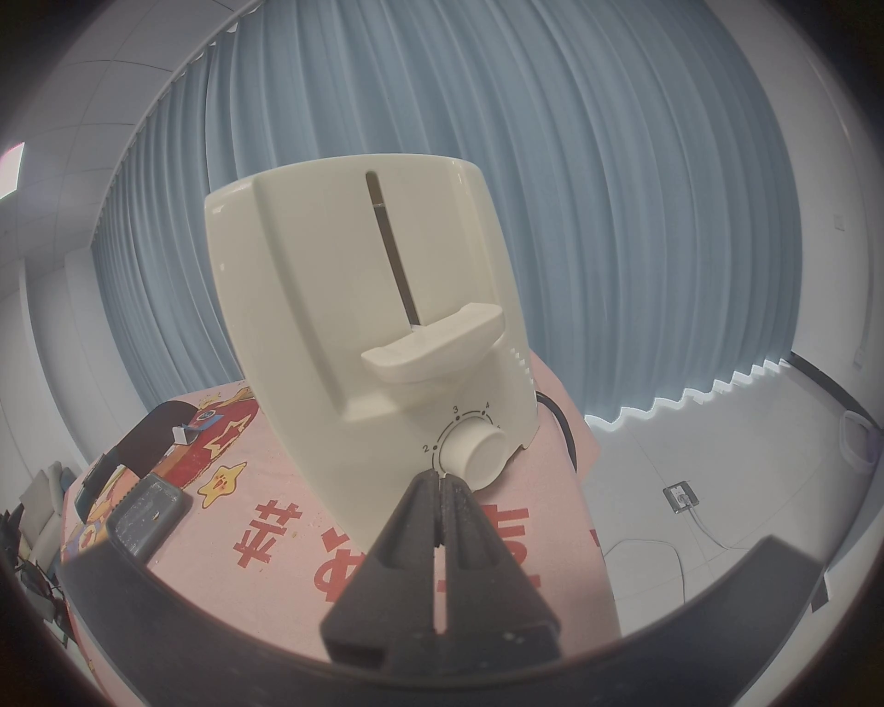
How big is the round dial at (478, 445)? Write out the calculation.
Physical size ≈ 2.5 cm
Edges: (459, 477), (492, 424)
Size in the image = sqrt((492 - 459)^2 + (477 - 424)^2) = 62 px
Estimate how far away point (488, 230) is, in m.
0.093
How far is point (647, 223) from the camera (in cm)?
63.4
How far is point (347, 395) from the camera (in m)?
0.067
